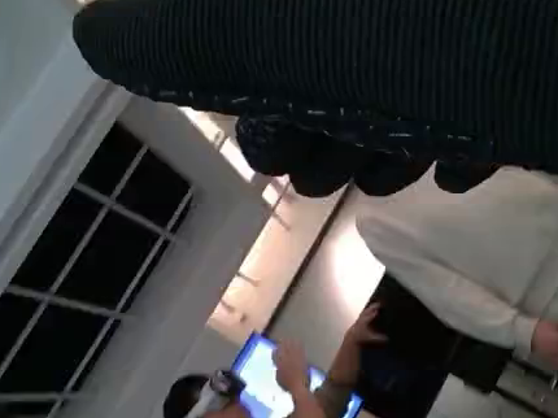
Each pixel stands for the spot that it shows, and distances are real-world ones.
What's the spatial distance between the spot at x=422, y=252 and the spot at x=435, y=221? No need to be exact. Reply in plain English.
The spot at x=422, y=252 and the spot at x=435, y=221 are 6 cm apart.
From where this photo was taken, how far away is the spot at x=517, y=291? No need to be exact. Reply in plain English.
The estimated depth of the spot at x=517, y=291 from the camera is 88 cm.
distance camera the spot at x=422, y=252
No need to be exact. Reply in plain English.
The spot at x=422, y=252 appears at a camera distance of 95 cm.
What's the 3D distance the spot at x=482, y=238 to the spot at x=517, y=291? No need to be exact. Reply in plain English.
The distance separating the spot at x=482, y=238 and the spot at x=517, y=291 is roughly 11 cm.
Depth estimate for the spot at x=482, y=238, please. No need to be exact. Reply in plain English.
The spot at x=482, y=238 lies at roughly 91 cm from the camera.
